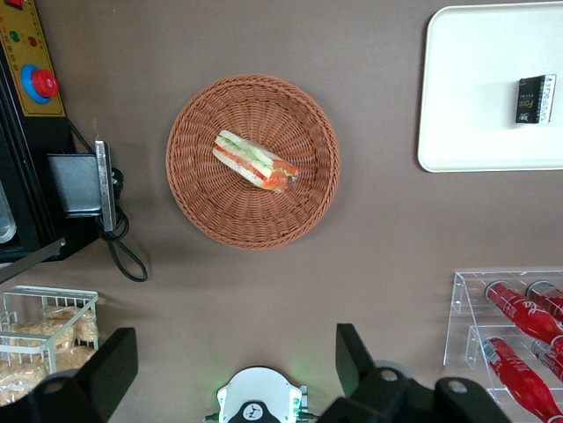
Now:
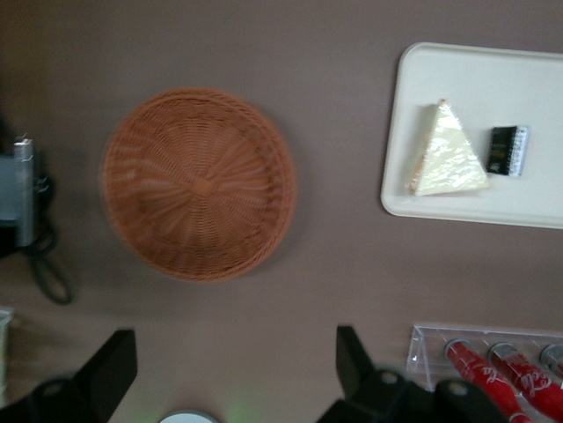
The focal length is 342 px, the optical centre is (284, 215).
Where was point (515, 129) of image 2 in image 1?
[542, 78]
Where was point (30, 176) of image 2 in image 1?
[107, 170]
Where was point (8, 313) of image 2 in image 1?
[95, 293]
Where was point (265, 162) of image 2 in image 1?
[309, 135]
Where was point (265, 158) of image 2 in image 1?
[309, 131]
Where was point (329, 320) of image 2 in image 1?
[376, 274]
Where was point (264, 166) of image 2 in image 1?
[309, 139]
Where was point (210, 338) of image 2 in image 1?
[271, 300]
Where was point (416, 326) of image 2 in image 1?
[457, 272]
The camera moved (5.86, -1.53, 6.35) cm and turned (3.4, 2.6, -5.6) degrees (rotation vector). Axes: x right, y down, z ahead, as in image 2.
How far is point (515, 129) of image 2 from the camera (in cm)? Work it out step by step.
Same point in image 1: (542, 78)
Lens distortion: small
Without the rotation = (542, 78) rotated by (-3.4, -2.6, 5.6) degrees = (524, 129)
Shift in x = 524 - 515 = 9 px, too small to triangulate
Estimated depth ≈ 48.8 cm
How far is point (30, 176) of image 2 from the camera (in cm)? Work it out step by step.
Same point in image 1: (107, 170)
Lens distortion: small
Without the rotation = (107, 170) rotated by (-3.4, -2.6, 5.6) degrees = (93, 172)
Shift in x = 93 - 30 = 63 px
Pixels from centre = 93 - 284 = -191 px
Depth = (focal length · move right - pixels from centre · move ahead) / shift = (342 · 5.86 - (-191) · 6.35) / 63 = (2004.12 - (-1212.85)) / 63 = 3216.97 / 63 = 51.1 cm
